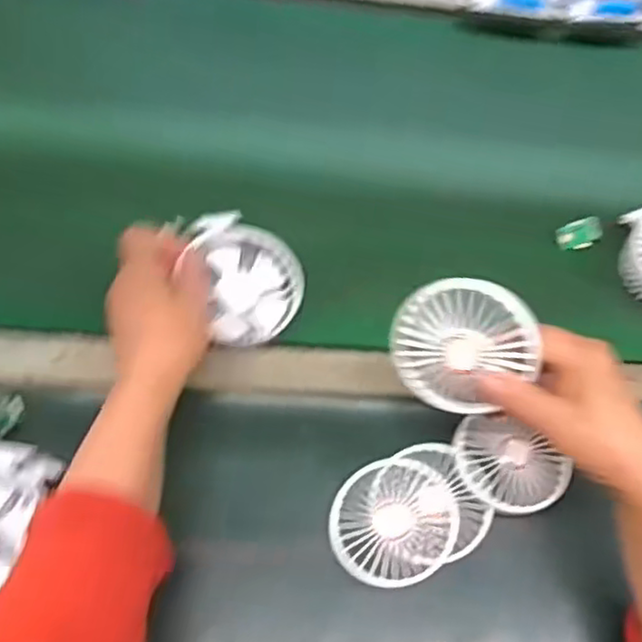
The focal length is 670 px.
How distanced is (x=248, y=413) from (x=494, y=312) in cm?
21.7

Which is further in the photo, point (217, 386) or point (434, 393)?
point (217, 386)

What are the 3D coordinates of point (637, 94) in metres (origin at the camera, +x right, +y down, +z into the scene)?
(0.324, -0.225, 0.677)

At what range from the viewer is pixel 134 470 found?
1.376 feet

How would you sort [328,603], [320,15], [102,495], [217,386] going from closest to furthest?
[102,495]
[328,603]
[217,386]
[320,15]

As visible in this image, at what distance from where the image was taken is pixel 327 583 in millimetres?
449

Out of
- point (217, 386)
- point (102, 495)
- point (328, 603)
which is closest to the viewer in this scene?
point (102, 495)

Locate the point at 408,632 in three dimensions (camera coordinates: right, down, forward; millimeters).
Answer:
(61, 217, 433)

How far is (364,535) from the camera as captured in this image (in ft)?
1.490

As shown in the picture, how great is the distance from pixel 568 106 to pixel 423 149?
0.512 feet

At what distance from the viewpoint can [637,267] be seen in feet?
1.775

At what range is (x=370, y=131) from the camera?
74.4cm

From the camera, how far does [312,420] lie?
0.520 metres

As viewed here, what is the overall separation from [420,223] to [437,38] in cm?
18.3

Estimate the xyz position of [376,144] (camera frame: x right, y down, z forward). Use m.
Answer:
(0.066, -0.180, 0.747)

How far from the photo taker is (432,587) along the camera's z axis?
44.5 centimetres

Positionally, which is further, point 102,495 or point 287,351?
point 287,351

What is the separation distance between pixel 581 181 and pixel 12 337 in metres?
0.561

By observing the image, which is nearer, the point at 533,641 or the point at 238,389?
the point at 533,641

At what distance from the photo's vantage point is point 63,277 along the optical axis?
0.677 metres

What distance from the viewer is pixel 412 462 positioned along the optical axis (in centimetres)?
47.6

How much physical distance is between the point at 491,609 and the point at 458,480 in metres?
0.095

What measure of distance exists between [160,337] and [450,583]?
0.843ft
